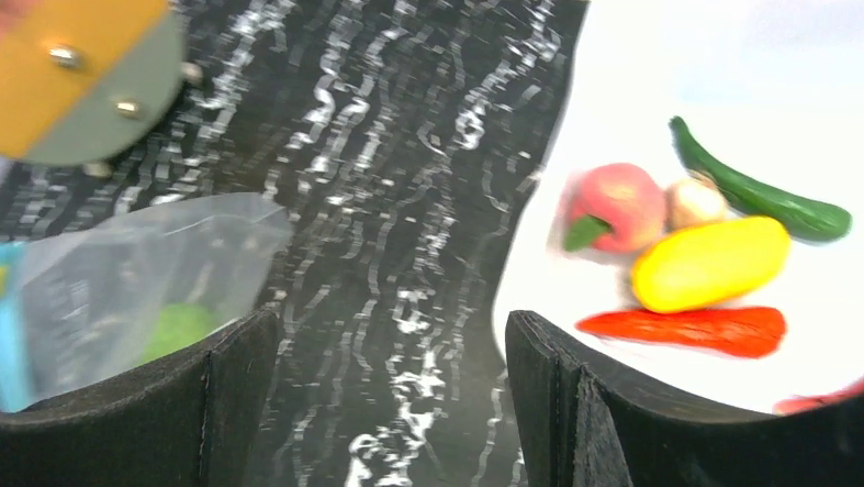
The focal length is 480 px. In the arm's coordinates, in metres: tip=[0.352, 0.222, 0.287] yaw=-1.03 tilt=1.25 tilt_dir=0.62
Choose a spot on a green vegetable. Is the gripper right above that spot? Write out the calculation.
Green vegetable: at (815, 220)
Going straight down, the gripper lands at: (477, 394)
Offset right in the image ≈ 0.266 m
Offset up in the image ≈ 0.115 m
Image right, in the arm's axes = (cos(yaw), sin(yaw)) = (cos(-1.03), sin(-1.03)) = (0.515, -0.857)
Image up, in the arm's axes = (-sin(yaw), cos(yaw)) = (0.857, 0.515)
Move = offset right × image right + offset up × image up = 0.266 × (0.515, -0.857) + 0.115 × (0.857, 0.515) = (0.236, -0.169) m
New position = tip + move = (0.352, 0.222) + (0.236, -0.169) = (0.588, 0.053) m
Length of the move = √(0.236² + (-0.169)²) = 0.290 m
Lined up (within 0.02 m)? 0.290 ≥ 0.02, so no
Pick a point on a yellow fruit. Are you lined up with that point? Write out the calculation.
Yellow fruit: at (715, 261)
Going straight down, the gripper lands at: (477, 394)
Offset right in the image ≈ 0.182 m
Offset up in the image ≈ 0.081 m
Image right, in the arm's axes = (cos(yaw), sin(yaw)) = (cos(-1.03), sin(-1.03)) = (0.515, -0.857)
Image up, in the arm's axes = (-sin(yaw), cos(yaw)) = (0.857, 0.515)
Move = offset right × image right + offset up × image up = 0.182 × (0.515, -0.857) + 0.081 × (0.857, 0.515) = (0.163, -0.114) m
New position = tip + move = (0.352, 0.222) + (0.163, -0.114) = (0.515, 0.108) m
Length of the move = √(0.163² + (-0.114)²) = 0.199 m
Lined up (within 0.02 m)? 0.199 ≥ 0.02, so no
